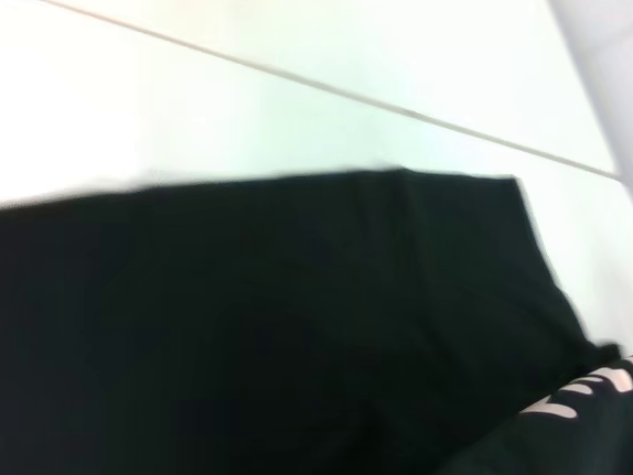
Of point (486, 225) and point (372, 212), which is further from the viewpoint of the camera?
point (486, 225)

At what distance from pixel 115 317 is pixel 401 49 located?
0.40 metres

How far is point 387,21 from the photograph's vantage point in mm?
593

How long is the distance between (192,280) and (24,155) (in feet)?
0.31

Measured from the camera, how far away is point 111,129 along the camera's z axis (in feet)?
1.09

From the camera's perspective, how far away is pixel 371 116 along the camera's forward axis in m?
0.52

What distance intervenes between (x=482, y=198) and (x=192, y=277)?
326 millimetres

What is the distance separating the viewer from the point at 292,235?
39.4 centimetres

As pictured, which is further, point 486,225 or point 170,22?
point 486,225

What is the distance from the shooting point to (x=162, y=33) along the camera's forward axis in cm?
38.6

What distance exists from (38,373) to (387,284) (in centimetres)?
24.2

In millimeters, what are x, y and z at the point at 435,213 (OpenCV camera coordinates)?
(91, -19, 519)

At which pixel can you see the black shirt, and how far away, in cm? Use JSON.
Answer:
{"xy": [246, 341], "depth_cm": 33.8}

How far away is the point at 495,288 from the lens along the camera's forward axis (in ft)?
1.76

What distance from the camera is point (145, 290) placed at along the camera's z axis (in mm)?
306

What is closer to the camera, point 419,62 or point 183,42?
point 183,42

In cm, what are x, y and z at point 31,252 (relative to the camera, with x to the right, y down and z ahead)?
(-11.6, 0.6, 27.3)

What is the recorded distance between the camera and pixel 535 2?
92.7 cm
